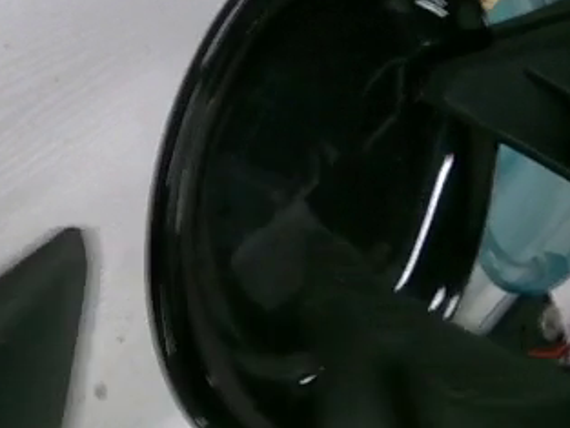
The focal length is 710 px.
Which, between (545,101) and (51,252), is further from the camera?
(545,101)

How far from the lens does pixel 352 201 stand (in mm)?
228

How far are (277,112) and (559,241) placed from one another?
1.130ft

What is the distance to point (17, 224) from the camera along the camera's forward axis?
1.048 feet

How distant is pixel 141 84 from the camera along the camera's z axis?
359 millimetres

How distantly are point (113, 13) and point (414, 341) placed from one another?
301 mm

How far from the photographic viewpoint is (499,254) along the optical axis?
43.2 centimetres

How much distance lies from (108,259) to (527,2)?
417 millimetres

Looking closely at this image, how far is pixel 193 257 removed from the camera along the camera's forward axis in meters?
0.17

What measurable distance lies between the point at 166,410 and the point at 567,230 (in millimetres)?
292

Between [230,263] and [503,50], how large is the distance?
11.2 centimetres

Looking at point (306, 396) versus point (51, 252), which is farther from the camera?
point (306, 396)

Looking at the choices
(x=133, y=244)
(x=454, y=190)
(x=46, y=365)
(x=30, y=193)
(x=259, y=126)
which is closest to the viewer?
(x=46, y=365)

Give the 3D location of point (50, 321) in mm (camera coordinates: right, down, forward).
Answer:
(-39, 18, 116)

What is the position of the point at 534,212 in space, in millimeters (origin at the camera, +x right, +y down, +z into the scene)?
(166, -2, 495)

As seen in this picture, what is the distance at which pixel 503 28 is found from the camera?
235 millimetres

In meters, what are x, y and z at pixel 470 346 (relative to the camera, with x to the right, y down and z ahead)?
(0.022, 0.016, 0.088)

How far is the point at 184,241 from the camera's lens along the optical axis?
16.1cm

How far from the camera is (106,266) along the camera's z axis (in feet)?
1.15

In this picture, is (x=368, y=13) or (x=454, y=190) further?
(x=454, y=190)

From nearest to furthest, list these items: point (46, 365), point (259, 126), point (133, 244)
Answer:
point (46, 365)
point (259, 126)
point (133, 244)

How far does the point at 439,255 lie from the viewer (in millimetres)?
258

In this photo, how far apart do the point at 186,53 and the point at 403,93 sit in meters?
0.18
